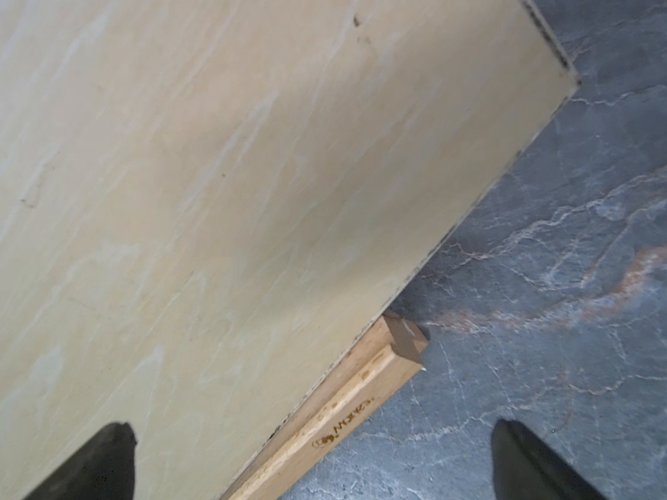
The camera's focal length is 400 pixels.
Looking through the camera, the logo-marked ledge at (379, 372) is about 0.164 metres away.
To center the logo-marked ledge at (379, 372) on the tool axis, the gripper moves 0.025 metres right and 0.040 metres down.
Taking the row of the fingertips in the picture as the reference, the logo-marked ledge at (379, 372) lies above it.
